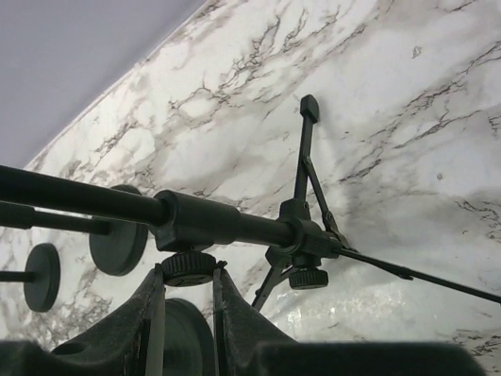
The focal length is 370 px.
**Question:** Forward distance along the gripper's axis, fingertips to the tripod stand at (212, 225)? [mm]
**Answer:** 17 mm.

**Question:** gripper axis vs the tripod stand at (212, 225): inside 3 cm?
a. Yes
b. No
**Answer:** a

